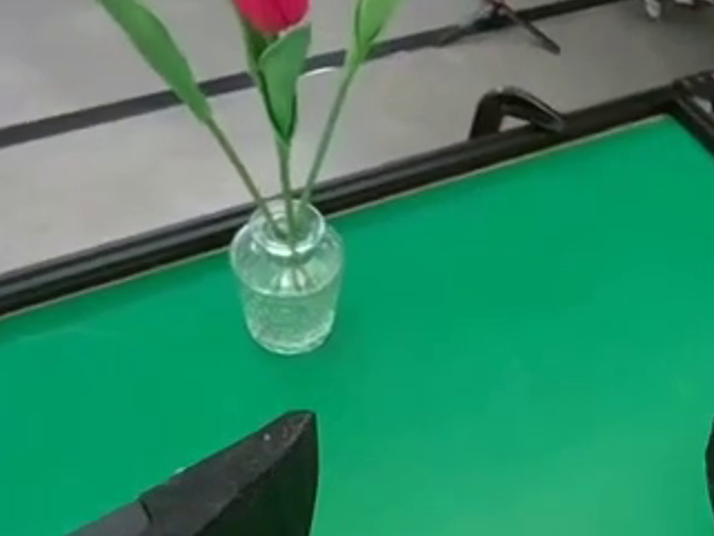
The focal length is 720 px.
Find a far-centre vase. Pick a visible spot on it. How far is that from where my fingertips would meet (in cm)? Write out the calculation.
Where the fingertips would meet: pixel (491, 449), depth ≈ 11.0 cm
Far-centre vase: pixel (288, 256), depth ≈ 44.1 cm
Ahead = object depth − fingertip depth = 44.1 − 11.0 = 33.1 cm
Right of the fingertips ≈ -9.4 cm
Down from the fingertips ≈ -6.0 cm
Total distance = √(ahead² + right² + down²) = √(33.1² + (-9.4)² + (-6.0)²) = 34.9 cm
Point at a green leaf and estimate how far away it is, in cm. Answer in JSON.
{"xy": [139, 23], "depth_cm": 31.1}
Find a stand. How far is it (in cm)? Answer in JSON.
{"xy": [494, 16], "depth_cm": 231.5}
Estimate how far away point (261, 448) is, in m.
0.091
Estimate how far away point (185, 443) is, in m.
0.460
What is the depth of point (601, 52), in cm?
228.3
